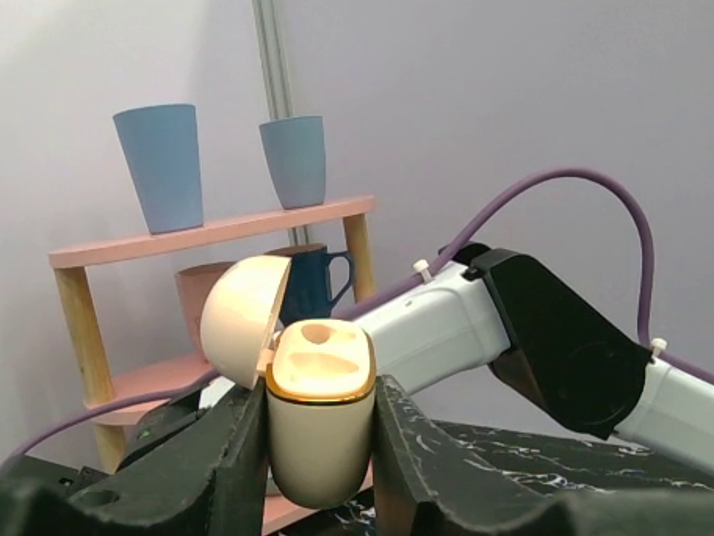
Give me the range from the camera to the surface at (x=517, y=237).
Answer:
Approx. 89.0 cm
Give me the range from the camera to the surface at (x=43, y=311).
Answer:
Approx. 73.8 cm
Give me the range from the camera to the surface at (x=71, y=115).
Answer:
Approx. 77.4 cm
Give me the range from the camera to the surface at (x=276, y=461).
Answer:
Approx. 11.8 cm
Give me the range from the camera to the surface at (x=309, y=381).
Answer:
Approx. 11.7 cm
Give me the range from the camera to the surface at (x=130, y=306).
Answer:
Approx. 83.9 cm
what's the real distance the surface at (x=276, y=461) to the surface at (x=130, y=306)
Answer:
Approx. 78.1 cm
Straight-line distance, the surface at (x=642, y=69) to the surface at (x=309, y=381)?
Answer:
Approx. 77.1 cm
